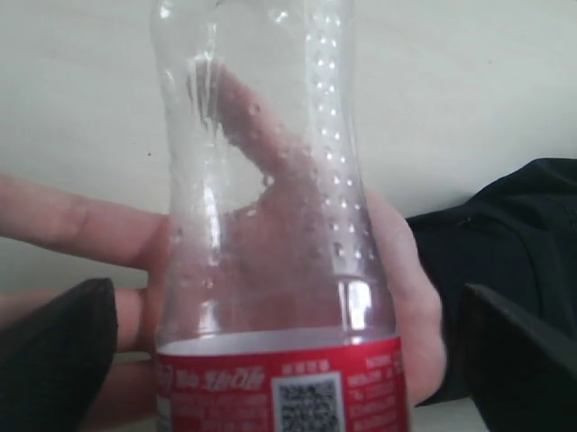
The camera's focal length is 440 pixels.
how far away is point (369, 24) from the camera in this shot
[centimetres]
Looks like 34.6 cm.
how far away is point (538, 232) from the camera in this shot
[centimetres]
Looks like 19.6 cm.
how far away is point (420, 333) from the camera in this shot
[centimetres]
Looks like 15.0 cm.
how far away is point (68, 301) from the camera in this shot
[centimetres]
Looks like 9.9 cm.
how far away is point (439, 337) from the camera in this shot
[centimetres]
Looks like 15.2 cm.
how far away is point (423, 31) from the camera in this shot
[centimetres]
Looks like 37.6 cm.
